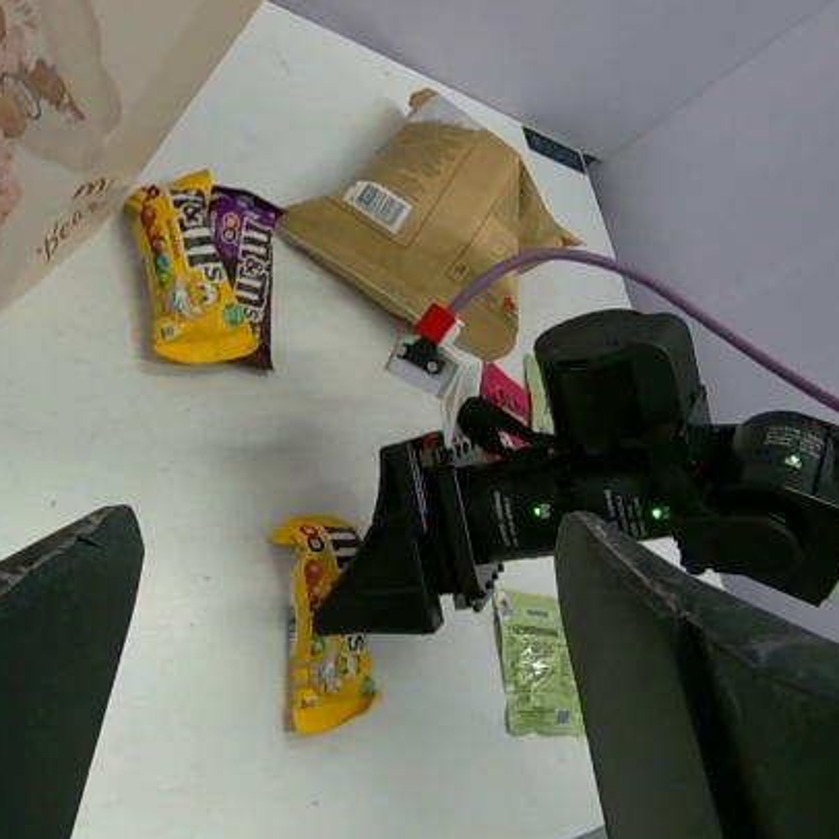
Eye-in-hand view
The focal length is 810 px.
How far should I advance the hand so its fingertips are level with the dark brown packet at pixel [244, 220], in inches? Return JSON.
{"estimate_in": 14.9}
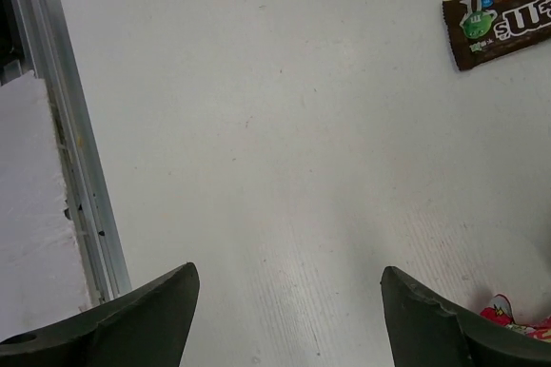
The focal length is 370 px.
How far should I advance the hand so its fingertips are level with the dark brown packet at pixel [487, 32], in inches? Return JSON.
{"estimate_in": 8.8}
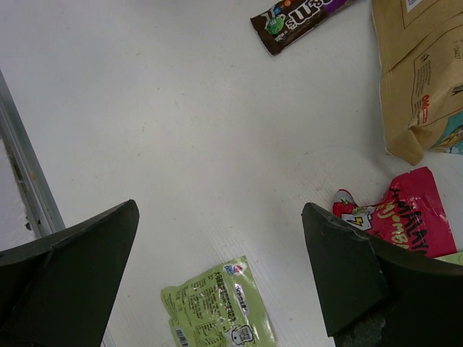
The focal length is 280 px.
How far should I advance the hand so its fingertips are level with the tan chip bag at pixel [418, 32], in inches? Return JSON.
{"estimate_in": 6.0}
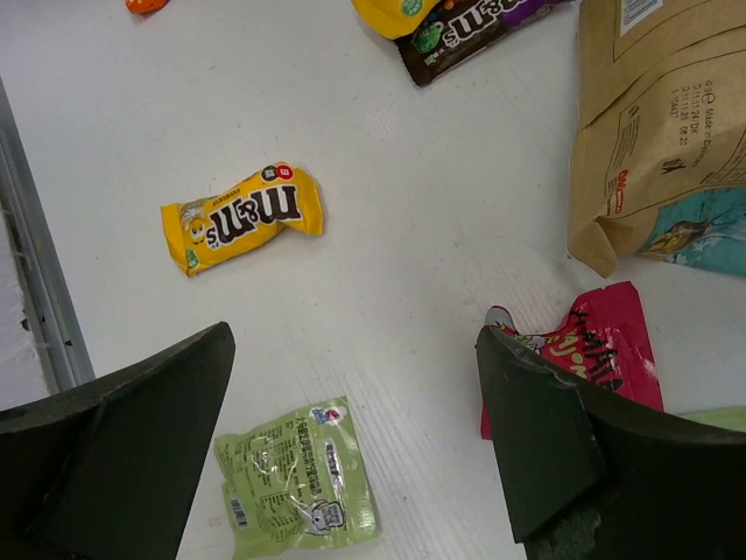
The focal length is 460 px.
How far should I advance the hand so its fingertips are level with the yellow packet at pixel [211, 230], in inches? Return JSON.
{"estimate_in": 6.4}
